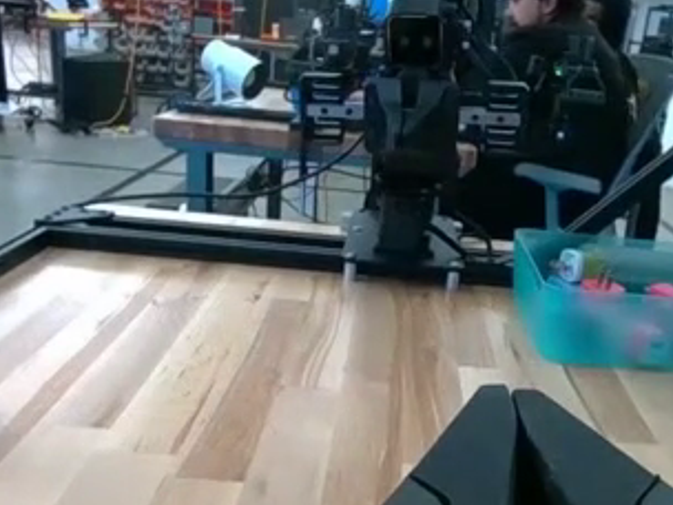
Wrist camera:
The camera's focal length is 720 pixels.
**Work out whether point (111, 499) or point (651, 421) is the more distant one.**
It's point (651, 421).

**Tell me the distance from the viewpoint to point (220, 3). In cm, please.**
Its depth is about 420.9cm.

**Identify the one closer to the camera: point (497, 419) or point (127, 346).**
Point (497, 419), I think.

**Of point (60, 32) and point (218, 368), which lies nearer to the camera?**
Going with point (218, 368).

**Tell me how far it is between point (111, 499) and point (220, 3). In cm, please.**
Best guess: 410.9cm.

